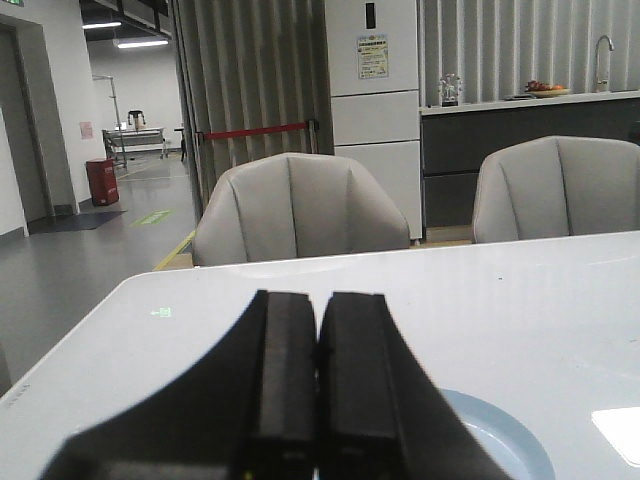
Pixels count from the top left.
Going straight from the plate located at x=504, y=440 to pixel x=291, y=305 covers 37.0cm.
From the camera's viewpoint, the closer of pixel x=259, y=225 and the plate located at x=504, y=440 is the plate located at x=504, y=440.
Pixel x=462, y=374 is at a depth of 50.3cm.
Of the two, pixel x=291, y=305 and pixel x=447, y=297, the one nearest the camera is pixel x=291, y=305.
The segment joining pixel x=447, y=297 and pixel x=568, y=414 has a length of 27.3cm.
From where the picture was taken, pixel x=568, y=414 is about 42.9cm away.
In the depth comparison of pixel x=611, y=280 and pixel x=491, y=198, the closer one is pixel x=611, y=280.
